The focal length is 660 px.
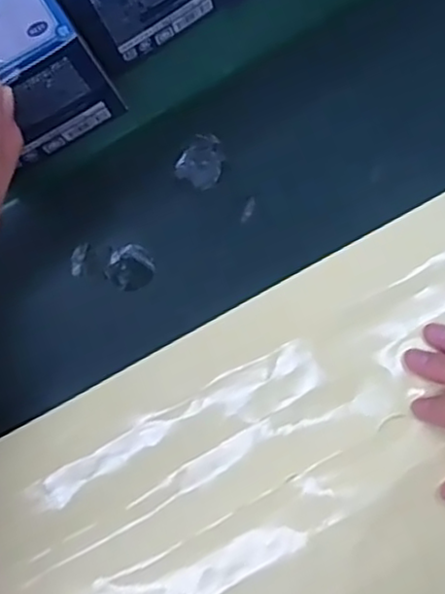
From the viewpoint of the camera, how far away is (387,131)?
360 mm

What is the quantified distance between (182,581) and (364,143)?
0.765 feet

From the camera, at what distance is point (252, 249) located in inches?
14.47

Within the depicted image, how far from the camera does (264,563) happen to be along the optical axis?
0.340m

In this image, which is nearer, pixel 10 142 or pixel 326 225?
pixel 10 142

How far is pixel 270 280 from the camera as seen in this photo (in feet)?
1.209

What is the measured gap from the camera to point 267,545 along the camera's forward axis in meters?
0.346

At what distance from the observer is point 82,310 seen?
373mm

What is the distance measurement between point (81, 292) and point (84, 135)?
0.087 metres

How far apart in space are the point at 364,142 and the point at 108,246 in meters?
0.153

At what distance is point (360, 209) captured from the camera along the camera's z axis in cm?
36.1

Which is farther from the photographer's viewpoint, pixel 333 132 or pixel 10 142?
pixel 333 132

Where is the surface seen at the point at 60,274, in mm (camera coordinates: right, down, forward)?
(-84, -15, 376)

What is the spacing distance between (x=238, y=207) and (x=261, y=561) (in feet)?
0.555

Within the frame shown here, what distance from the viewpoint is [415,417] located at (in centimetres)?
33.8

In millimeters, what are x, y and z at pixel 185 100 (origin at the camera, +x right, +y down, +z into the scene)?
(-23, -114, 378)

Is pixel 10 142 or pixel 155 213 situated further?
pixel 155 213

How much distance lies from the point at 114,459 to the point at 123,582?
53 mm

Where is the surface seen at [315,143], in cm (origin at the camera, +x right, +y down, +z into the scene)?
(5.2, -8.6, 36.4)

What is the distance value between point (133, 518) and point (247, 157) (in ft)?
0.613

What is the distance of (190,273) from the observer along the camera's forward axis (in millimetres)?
372
